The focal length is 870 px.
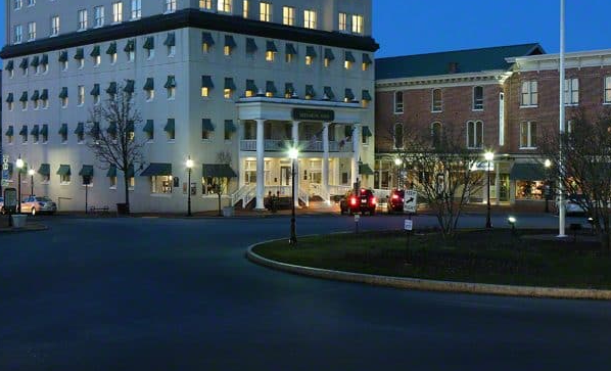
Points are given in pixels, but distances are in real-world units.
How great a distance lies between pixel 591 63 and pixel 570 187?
4417 centimetres

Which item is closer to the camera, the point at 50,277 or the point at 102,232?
the point at 50,277

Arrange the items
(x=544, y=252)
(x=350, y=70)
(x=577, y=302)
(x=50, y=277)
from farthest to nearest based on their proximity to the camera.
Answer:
(x=350, y=70) → (x=544, y=252) → (x=50, y=277) → (x=577, y=302)

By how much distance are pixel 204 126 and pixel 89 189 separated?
47.3 feet

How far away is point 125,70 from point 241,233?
34.9m

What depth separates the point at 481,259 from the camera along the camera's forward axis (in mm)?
26079

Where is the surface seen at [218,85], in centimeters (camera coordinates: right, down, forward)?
(-703, -802, 6985)

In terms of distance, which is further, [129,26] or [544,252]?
[129,26]

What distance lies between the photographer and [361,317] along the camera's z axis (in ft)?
52.8

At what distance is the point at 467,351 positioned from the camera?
12793mm

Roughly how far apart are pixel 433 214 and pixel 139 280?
44197mm

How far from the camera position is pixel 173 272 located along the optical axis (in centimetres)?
2371

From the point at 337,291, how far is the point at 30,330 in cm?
788

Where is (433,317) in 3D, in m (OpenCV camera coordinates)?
(2.34, 2.43, 16.21)

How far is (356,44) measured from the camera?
80.4m

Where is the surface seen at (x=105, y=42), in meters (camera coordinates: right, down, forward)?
(-17.00, -12.18, 73.48)

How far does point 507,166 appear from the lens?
80680 mm

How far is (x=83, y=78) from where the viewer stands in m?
75.7

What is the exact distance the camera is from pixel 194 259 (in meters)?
27.9

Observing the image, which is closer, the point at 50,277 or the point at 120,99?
the point at 50,277

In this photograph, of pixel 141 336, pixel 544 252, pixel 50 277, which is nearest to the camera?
pixel 141 336

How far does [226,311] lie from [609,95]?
63.8 meters

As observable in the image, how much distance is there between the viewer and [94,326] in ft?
48.3
